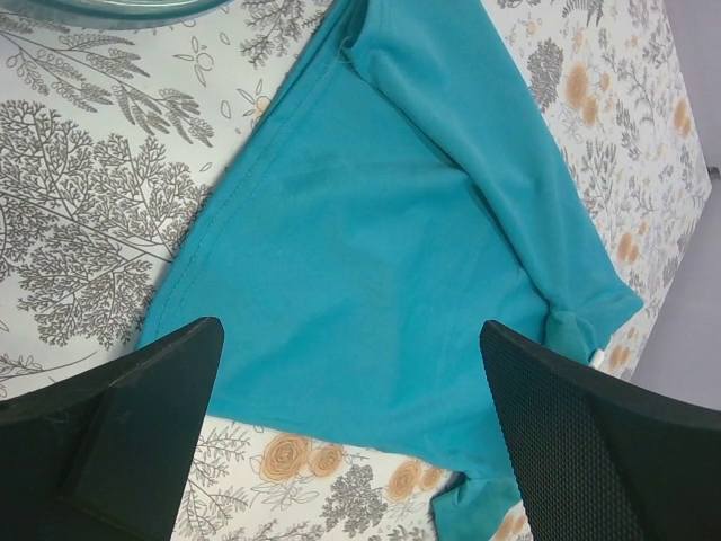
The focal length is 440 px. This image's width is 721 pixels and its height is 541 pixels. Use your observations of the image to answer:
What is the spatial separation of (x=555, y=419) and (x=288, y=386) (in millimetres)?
217

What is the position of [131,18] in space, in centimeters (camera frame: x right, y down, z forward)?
(-9.6, -11.1, 19.0)

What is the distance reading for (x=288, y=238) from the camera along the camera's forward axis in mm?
264

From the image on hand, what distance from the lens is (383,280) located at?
31.7 centimetres

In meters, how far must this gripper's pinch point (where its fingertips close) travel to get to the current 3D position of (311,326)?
0.142

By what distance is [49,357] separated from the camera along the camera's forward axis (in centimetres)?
20.5

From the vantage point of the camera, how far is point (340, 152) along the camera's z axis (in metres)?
0.273

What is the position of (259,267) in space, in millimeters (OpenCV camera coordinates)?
(-53, -4, 257)

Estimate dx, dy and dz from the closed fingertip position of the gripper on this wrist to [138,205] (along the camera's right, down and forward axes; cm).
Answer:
(-10.3, -5.1, 6.4)

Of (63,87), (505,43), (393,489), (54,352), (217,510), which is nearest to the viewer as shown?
(63,87)

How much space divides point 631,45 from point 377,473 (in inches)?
20.29

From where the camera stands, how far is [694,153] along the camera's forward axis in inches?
26.48

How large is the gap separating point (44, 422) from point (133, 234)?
167 millimetres

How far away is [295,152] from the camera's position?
256 millimetres

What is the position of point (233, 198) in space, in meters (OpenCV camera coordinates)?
(-0.064, -0.041, 0.240)

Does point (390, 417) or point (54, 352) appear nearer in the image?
point (54, 352)

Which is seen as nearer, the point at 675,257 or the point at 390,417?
the point at 390,417

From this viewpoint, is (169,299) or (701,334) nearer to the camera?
(169,299)

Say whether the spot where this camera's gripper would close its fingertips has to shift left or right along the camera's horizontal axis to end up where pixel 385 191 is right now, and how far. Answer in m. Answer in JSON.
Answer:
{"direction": "right", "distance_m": 0.024}

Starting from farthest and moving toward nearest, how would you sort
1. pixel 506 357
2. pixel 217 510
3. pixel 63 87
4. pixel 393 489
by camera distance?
pixel 393 489 → pixel 217 510 → pixel 63 87 → pixel 506 357

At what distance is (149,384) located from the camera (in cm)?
9.8

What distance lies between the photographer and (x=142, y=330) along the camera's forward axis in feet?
0.743

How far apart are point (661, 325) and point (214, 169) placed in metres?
0.816

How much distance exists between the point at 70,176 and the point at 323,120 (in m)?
0.137

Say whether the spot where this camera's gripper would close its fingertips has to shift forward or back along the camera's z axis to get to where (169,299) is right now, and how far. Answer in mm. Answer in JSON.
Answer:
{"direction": "forward", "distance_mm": 81}

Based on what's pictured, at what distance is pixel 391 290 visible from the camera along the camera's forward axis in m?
0.324

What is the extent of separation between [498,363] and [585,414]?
0.158 feet
